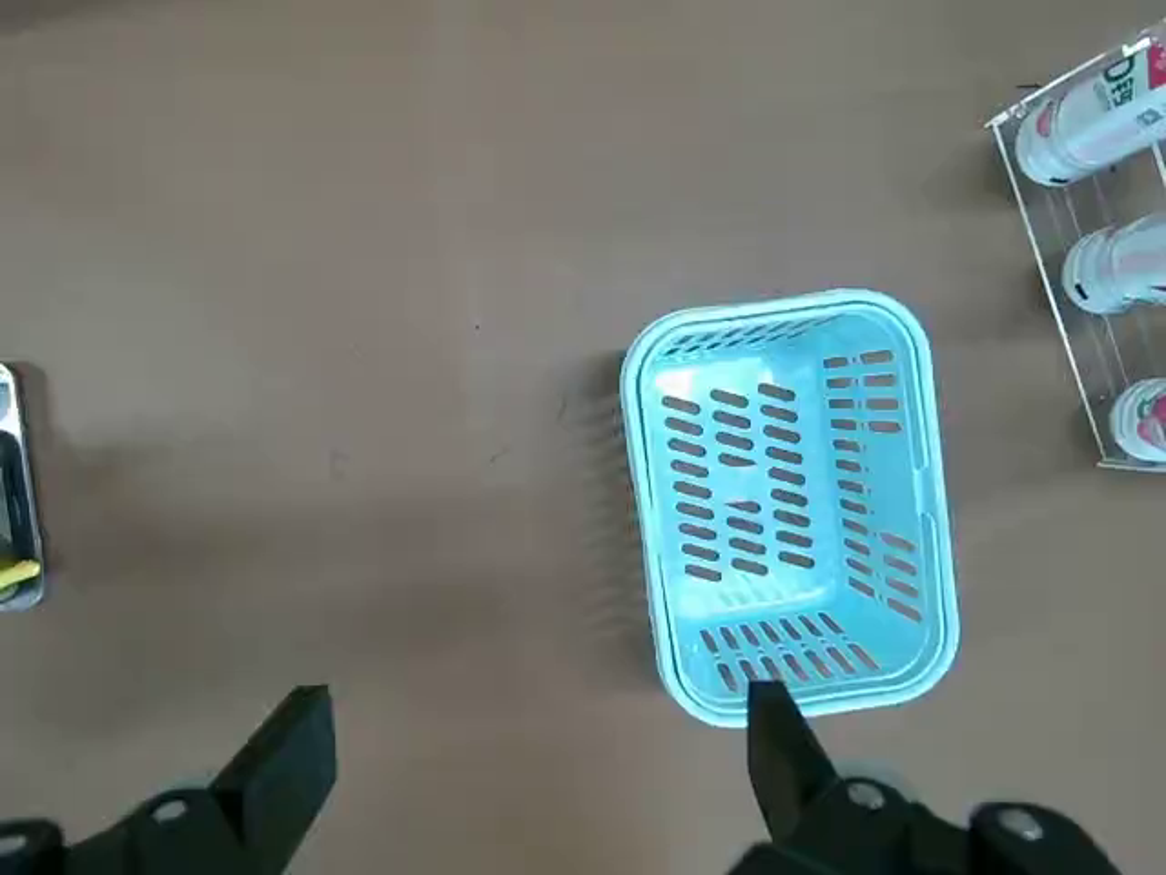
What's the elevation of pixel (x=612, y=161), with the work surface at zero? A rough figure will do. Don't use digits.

Zero centimetres

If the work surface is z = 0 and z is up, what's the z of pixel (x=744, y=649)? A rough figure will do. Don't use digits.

Four centimetres

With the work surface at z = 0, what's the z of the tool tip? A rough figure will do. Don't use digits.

Forty-four centimetres

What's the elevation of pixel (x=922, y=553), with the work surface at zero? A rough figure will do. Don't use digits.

Thirteen centimetres

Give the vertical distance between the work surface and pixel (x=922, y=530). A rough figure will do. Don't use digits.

Thirteen centimetres

